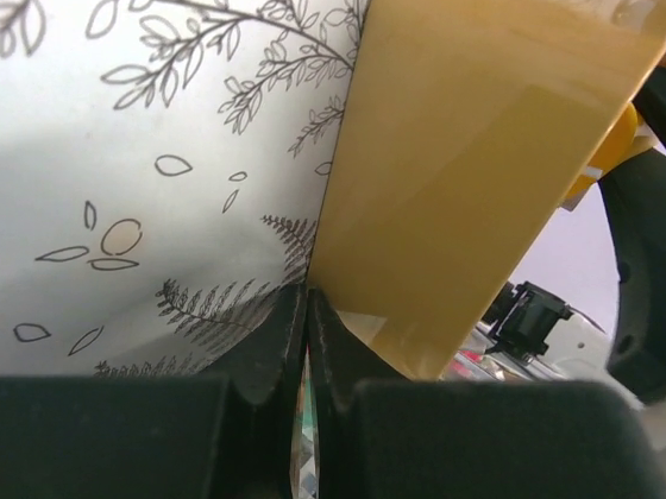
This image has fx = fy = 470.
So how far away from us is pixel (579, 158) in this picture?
8.6 centimeters or so.
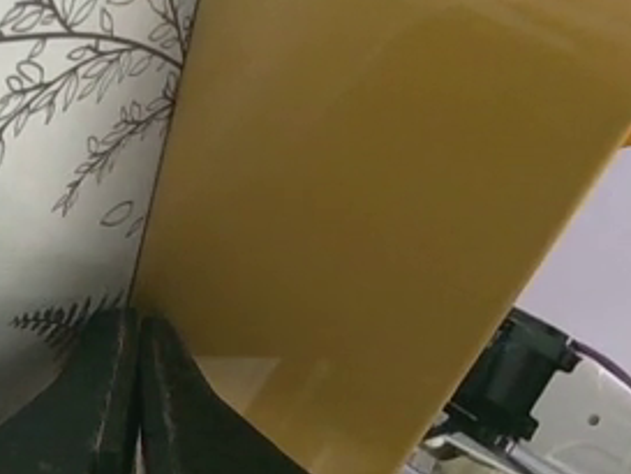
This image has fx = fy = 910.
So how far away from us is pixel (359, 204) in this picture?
11.2 centimeters or so.
